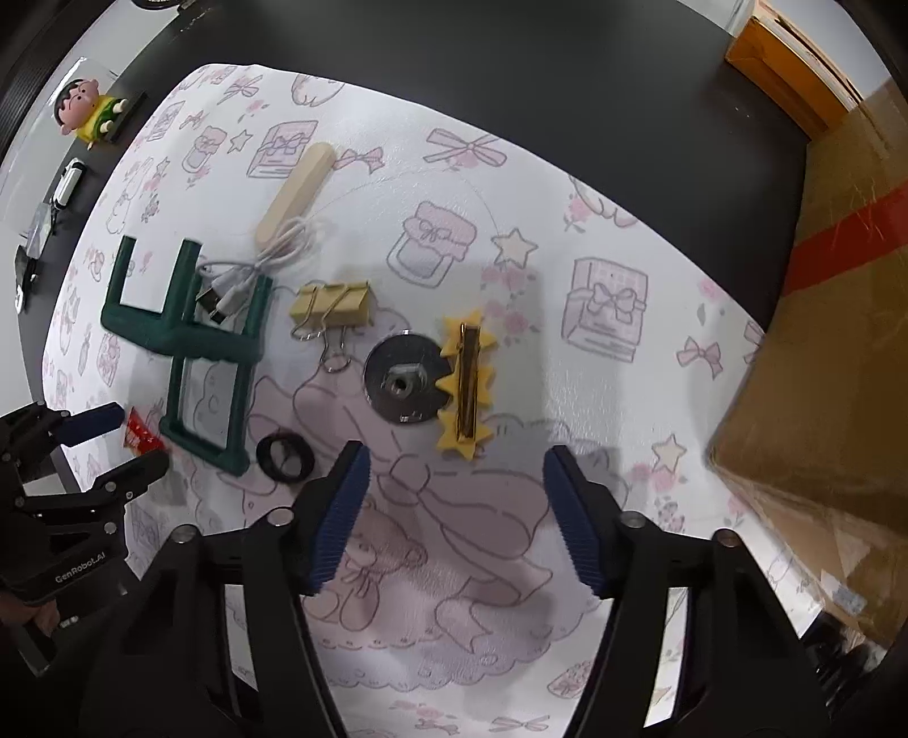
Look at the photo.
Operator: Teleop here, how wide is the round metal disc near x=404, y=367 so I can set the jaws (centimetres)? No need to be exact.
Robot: 3
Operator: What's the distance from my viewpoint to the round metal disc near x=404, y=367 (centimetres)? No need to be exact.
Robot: 14
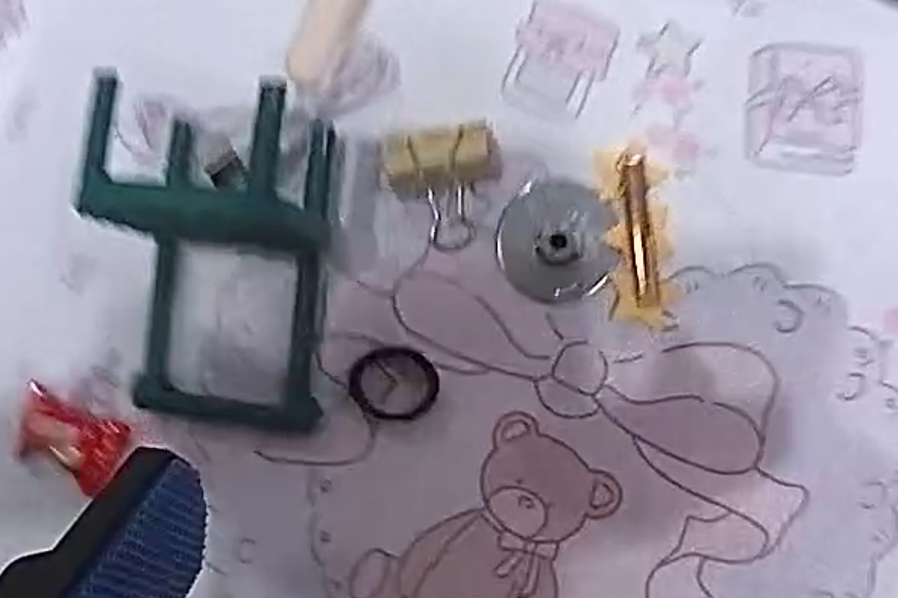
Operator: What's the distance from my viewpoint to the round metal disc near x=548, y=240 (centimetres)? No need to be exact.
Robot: 29
